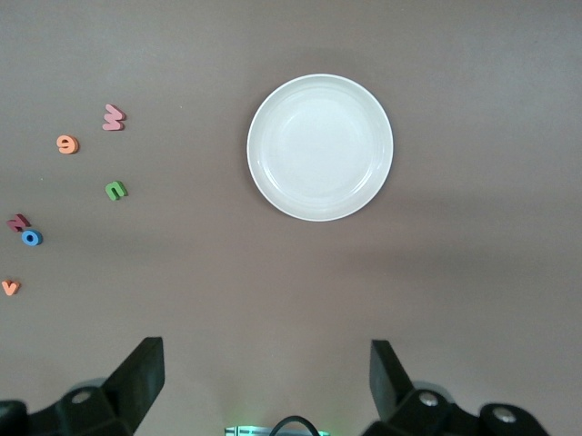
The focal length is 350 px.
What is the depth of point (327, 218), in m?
0.509
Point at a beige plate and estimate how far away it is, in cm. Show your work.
Location: (320, 146)
Opposite edges: (320, 74), (320, 222)
Size in the image = 222 − 74 = 148 px
Actual size ≈ 20.0 cm
Distance from the camera = focal length × actual size ÷ size in the image = 350 × 20.0 ÷ 148 = 47.3 cm
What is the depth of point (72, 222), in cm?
54.0
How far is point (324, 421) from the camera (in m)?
0.643
